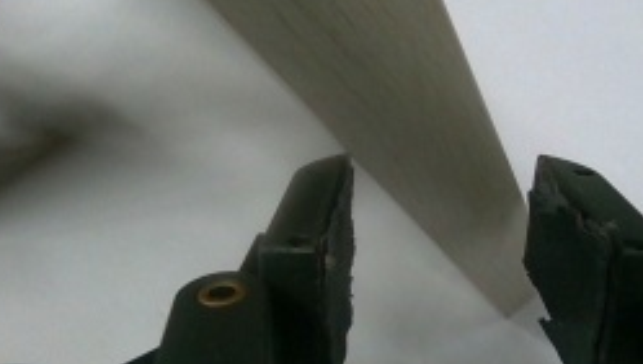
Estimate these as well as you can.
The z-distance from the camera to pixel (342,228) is 8.9 centimetres.
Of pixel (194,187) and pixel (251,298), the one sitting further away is pixel (194,187).
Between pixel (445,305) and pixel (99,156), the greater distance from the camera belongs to pixel (99,156).
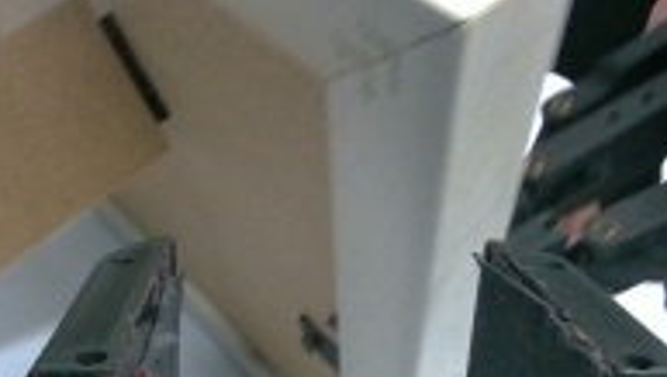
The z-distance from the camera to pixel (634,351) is 7.6 centimetres.
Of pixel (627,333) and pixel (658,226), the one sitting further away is pixel (658,226).
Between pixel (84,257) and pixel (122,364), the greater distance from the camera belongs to pixel (84,257).
